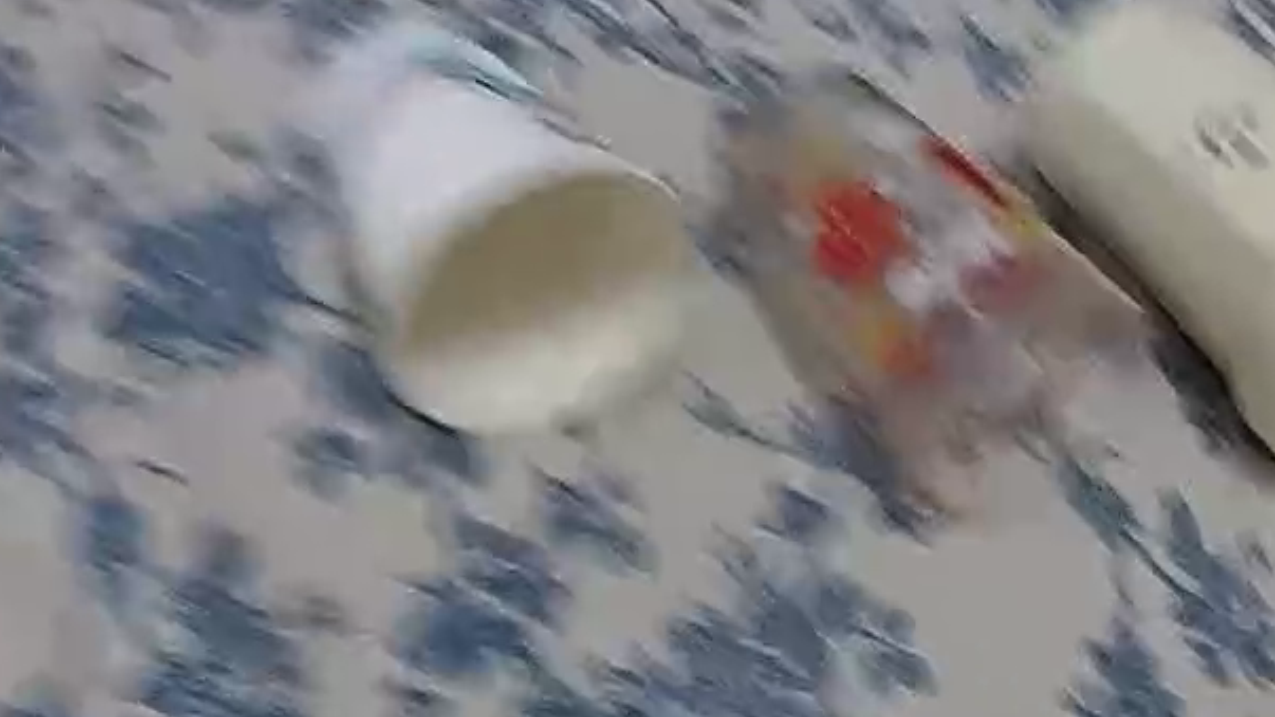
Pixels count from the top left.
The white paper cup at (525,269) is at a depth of 0.28 m.
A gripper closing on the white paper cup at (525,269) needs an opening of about 0.07 m.
